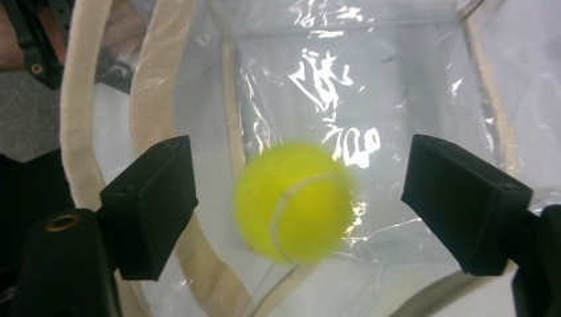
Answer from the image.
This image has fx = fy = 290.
the fuzzy yellow-green tennis ball z distance from camera:
10 in
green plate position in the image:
not in frame
